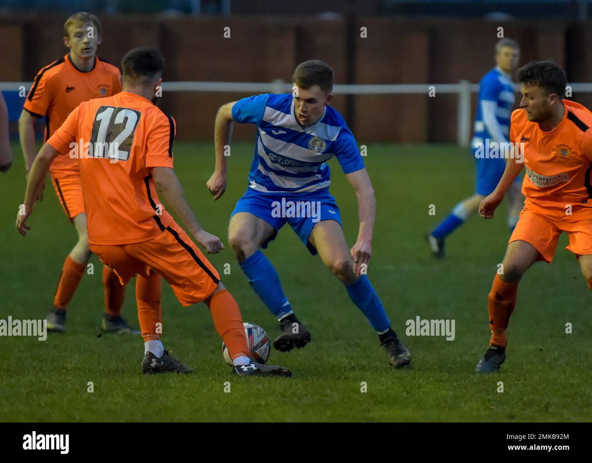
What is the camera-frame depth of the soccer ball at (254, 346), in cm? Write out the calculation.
Edges: (222, 344), (270, 344)
True span across the line of sight ≈ 30.2 cm
Span in pixels = 270 − 222 = 48 px
Focal length ≈ 1880 px
Depth = focal length × true span ÷ span in pixels = 1880 × 30.2 ÷ 48 = 1182.8 cm
